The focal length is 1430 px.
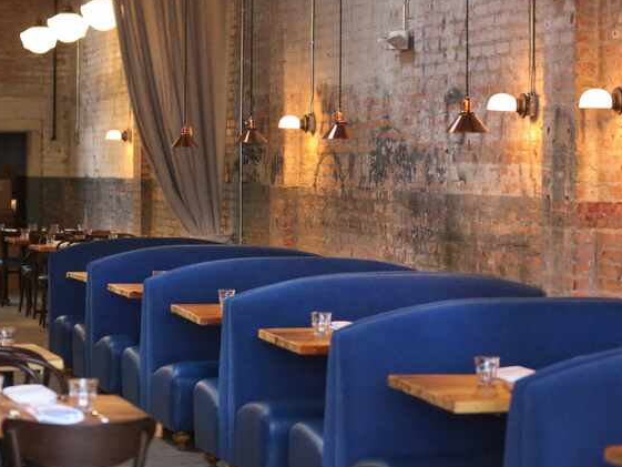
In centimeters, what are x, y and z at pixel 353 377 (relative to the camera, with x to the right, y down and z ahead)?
(16, 56, 554)

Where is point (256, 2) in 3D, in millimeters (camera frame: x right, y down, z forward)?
(-534, -2270, 14004)

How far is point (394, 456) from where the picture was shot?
5.60 m

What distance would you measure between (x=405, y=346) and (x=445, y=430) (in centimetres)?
38

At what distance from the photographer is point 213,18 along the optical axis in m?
12.6

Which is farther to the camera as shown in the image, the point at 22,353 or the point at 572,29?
the point at 572,29

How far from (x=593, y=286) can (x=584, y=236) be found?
0.30m

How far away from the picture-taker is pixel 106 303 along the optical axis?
966 cm

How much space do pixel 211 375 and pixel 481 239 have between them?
2645 mm

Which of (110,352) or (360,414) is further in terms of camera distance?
(110,352)

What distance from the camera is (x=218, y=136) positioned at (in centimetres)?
1255

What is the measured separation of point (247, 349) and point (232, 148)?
7.77 m

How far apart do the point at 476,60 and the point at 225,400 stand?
3876mm

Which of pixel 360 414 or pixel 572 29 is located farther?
pixel 572 29

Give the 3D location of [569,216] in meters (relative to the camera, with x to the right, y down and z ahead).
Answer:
(1.56, -0.10, 8.68)

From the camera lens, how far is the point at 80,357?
1016 centimetres

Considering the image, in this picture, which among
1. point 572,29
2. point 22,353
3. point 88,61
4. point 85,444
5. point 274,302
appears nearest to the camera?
point 85,444

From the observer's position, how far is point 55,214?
67.9 ft

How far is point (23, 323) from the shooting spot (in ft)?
48.3

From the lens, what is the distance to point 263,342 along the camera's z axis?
6.92 m

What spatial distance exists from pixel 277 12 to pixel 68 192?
8.00 meters

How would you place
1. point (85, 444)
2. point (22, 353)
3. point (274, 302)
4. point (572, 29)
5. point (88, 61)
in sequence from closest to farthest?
point (85, 444)
point (22, 353)
point (274, 302)
point (572, 29)
point (88, 61)

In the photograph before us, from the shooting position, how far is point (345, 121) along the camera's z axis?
11866mm
